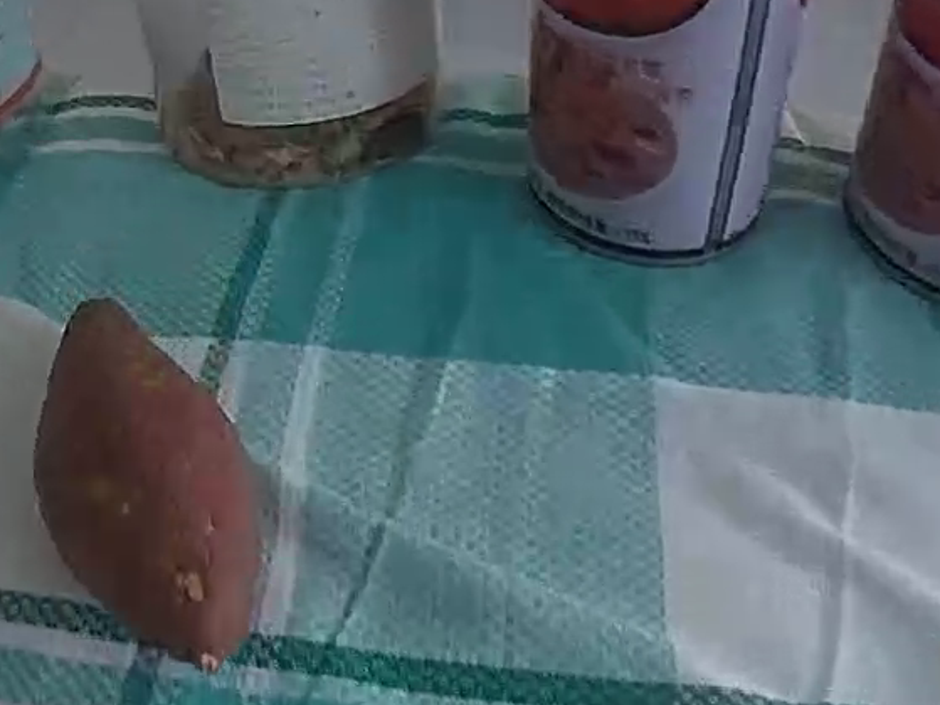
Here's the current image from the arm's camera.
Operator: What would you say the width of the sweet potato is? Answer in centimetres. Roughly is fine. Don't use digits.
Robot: Four centimetres.
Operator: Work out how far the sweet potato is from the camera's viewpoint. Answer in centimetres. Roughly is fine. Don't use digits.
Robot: Seventeen centimetres.
